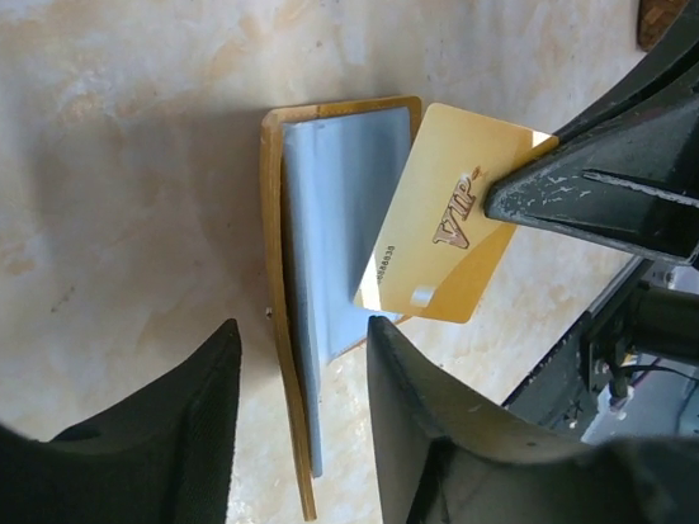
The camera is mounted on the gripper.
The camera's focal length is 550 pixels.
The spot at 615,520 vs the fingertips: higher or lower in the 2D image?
lower
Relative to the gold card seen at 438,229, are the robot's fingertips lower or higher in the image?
lower
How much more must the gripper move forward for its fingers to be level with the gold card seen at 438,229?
approx. 61 mm
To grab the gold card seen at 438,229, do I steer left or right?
right
